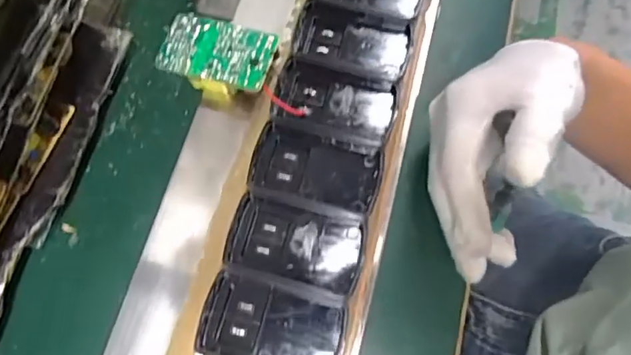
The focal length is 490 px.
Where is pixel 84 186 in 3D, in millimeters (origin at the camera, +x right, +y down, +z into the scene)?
(-154, 6, 328)

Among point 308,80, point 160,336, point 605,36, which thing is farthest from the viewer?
point 605,36

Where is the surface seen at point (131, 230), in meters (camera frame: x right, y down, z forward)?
(-0.120, 0.035, 0.321)

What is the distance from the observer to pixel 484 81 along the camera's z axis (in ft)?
0.896

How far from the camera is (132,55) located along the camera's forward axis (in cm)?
35.7

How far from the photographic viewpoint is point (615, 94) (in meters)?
0.329

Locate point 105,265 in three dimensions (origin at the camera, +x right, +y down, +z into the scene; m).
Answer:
(-0.133, 0.055, 0.312)

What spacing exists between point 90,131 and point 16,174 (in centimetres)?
5.0

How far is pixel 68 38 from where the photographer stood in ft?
1.013

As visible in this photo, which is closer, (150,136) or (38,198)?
(38,198)

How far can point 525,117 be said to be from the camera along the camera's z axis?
24.9cm

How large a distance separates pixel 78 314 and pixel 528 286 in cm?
37.0

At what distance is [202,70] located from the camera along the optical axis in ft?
0.890

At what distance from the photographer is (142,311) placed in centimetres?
24.9

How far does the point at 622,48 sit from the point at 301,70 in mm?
1249

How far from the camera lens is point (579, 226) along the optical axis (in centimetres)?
51.5

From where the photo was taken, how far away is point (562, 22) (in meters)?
1.273

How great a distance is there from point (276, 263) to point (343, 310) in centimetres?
4.3

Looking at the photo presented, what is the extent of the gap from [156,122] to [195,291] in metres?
0.140

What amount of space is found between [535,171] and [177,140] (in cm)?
22.5

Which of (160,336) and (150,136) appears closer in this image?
(160,336)

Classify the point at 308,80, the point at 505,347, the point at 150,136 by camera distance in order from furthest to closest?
the point at 505,347, the point at 150,136, the point at 308,80

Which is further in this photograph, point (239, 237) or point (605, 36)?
point (605, 36)
